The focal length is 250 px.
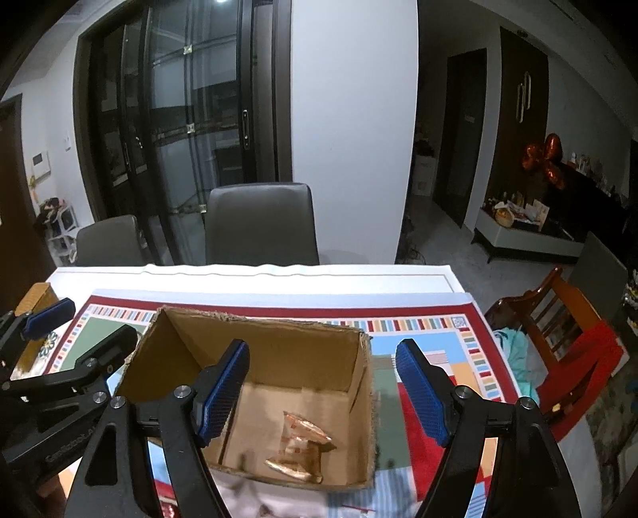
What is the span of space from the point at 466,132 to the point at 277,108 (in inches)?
90.98

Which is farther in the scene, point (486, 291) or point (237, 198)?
point (486, 291)

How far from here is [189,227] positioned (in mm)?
1471

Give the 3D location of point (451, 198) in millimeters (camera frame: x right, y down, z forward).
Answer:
(1593, -941, 2652)

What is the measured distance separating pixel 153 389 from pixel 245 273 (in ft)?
1.203

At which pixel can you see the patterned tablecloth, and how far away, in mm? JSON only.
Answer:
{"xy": [439, 331], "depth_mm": 415}

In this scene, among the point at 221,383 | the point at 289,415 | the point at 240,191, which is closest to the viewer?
the point at 221,383

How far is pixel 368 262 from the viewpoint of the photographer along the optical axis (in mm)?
1468

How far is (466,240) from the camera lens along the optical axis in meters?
2.222

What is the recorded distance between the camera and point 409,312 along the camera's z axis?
1.493 ft

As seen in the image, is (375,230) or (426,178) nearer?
(375,230)

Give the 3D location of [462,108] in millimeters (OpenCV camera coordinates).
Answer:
(1636, -1938, 2045)

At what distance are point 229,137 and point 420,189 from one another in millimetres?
2788

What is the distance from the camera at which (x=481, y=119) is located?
1736 millimetres

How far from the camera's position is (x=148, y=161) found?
3.655 ft

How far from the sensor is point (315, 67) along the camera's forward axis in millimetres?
817

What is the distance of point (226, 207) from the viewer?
77.1 centimetres

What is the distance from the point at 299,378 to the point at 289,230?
565 millimetres

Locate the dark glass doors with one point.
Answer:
[180,140]
